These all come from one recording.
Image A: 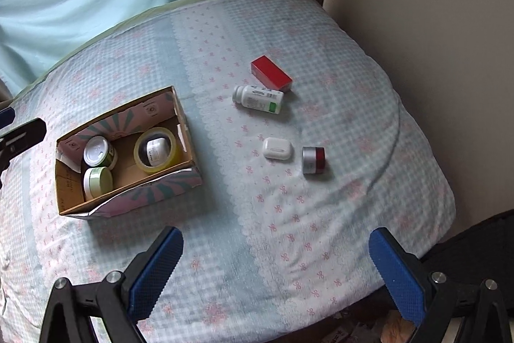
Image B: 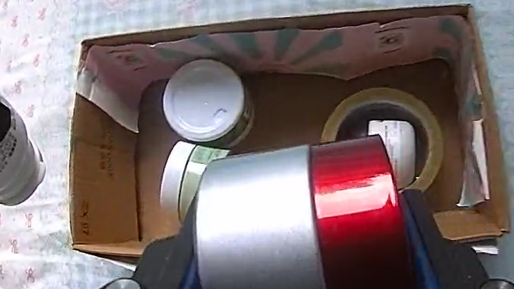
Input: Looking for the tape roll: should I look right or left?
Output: right
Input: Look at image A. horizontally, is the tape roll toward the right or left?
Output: left
